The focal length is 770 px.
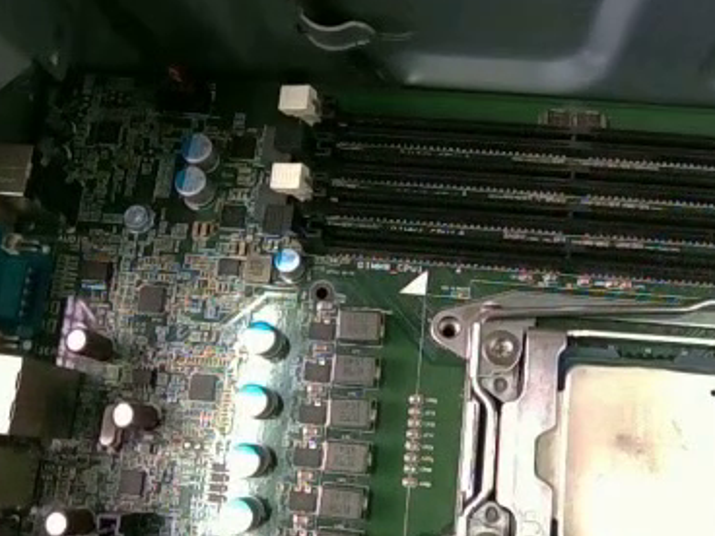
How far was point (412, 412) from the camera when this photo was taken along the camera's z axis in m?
0.183

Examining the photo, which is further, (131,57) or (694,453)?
(131,57)

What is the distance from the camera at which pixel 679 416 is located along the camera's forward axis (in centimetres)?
16.8

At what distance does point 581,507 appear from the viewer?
0.548 feet

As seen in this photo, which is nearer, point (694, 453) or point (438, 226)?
point (694, 453)

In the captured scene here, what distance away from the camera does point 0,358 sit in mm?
166

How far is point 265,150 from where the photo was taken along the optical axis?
20.1 cm

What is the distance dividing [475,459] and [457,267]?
1.85 inches

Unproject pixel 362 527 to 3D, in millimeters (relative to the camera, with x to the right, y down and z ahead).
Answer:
(1, 61, 178)

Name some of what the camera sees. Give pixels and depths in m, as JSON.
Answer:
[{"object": "cpu", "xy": [646, 457], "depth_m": 0.167}, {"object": "motherboard", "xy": [269, 457], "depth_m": 0.183}]

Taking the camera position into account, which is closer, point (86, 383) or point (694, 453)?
point (694, 453)

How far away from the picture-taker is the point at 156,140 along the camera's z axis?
0.682 feet

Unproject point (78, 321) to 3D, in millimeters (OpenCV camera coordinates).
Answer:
(-70, 14, 198)

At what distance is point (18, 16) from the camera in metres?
0.155

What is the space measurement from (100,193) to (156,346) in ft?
0.146

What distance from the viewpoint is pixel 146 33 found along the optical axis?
0.612ft

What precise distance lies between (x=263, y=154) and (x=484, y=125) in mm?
57

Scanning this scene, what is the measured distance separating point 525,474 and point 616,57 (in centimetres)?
10.0
